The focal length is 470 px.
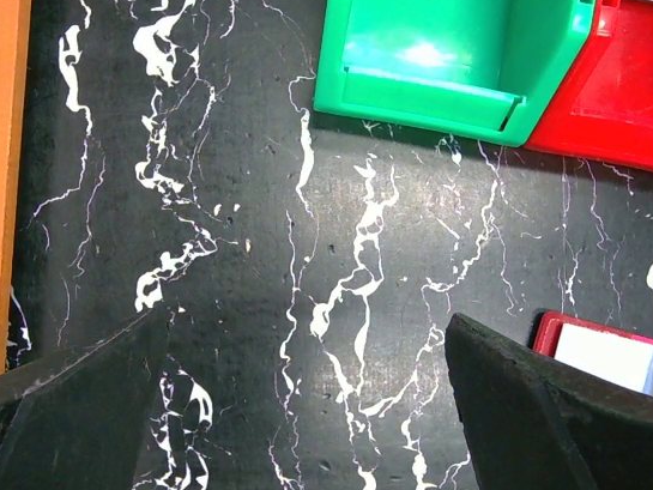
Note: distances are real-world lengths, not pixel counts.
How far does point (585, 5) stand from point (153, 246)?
0.258 m

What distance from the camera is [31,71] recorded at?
0.282 m

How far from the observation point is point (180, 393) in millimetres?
281

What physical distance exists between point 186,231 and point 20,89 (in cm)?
12.2

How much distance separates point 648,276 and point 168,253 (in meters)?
0.300

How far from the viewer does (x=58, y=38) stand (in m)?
0.284

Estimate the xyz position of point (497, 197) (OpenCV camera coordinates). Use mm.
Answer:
(106, -29, 295)

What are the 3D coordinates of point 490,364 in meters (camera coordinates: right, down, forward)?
(0.039, 0.029, 0.113)

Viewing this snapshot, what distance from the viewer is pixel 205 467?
28.0 cm

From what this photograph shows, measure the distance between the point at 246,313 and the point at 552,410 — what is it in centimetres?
22.0

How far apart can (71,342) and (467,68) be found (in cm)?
29.5

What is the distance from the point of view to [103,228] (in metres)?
0.282

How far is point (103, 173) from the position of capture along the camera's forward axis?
283 millimetres

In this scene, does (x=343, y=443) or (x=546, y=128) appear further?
(x=343, y=443)

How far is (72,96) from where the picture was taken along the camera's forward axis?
283mm

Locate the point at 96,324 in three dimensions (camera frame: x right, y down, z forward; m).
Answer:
(-0.141, 0.048, 0.279)

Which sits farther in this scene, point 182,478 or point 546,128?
point 182,478

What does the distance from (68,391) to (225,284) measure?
7.76 inches

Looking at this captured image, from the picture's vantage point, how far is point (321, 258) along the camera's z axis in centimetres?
28.8

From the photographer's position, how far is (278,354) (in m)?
0.285
